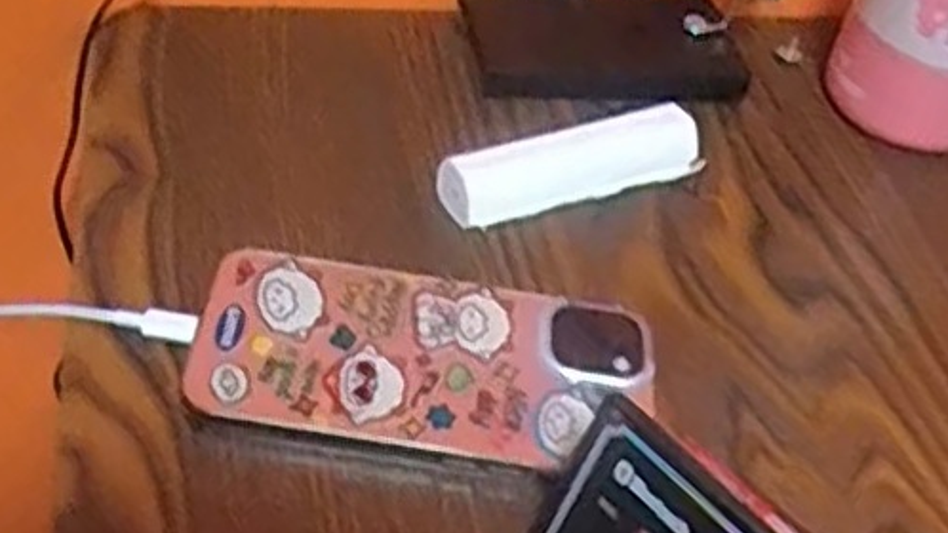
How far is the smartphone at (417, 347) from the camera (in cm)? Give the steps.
Edges: (197, 326), (654, 400)
Physical size parallel to the image plane ~ 14.5 cm
Size in pixels = sqrt((654 - 197)**2 + (400 - 326)**2) = 463 px
Focal length ~ 1240 px
Depth = focal length * physical size / size in pixels = 1240 * 14.5 / 463 = 38.8 cm
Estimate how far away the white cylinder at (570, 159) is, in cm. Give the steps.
Edges: (438, 199), (700, 135)
Physical size parallel to the image plane ~ 10.1 cm
Size in pixels = sqrt((700 - 438)**2 + (199 - 135)**2) = 270 px
Depth = focal length * physical size / size in pixels = 1240 * 10.1 / 270 = 46.4 cm
